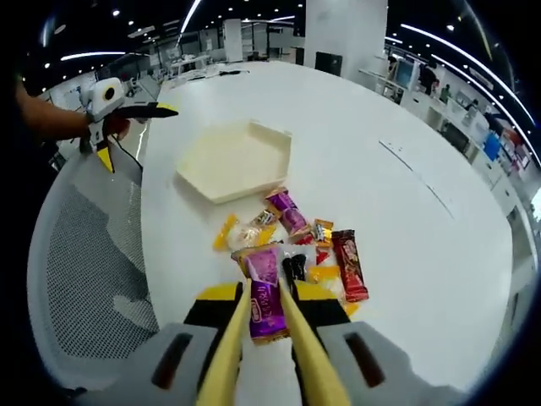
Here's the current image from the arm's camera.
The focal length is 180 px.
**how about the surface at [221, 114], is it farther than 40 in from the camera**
No

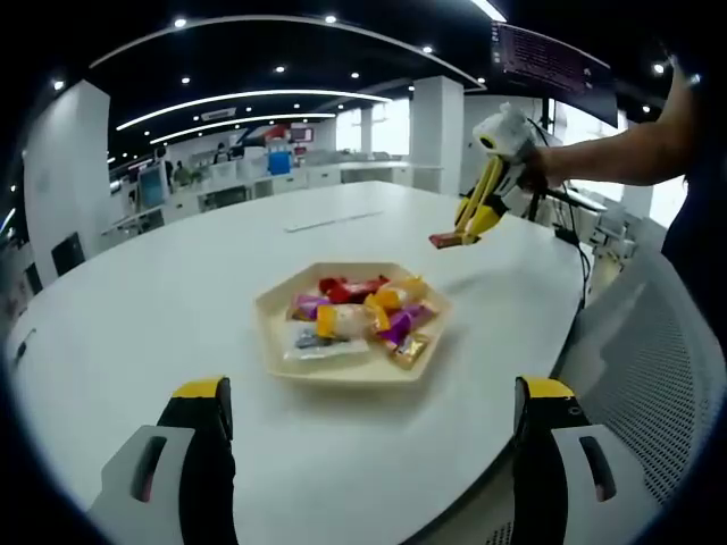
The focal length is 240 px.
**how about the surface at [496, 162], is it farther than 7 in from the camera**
Yes

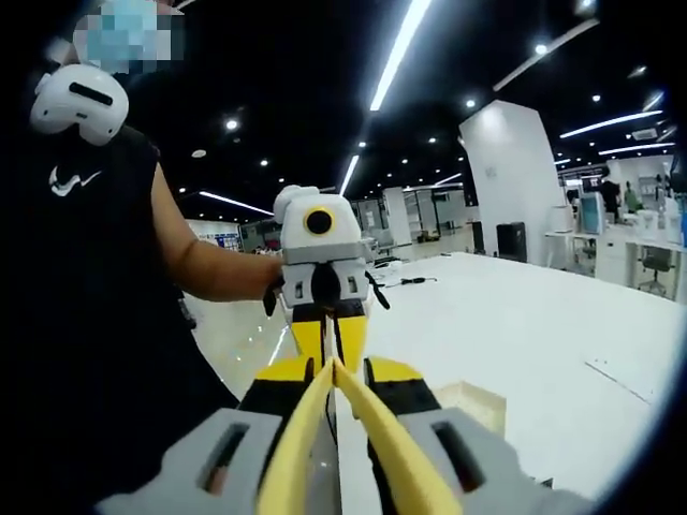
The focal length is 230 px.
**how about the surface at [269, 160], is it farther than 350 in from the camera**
No

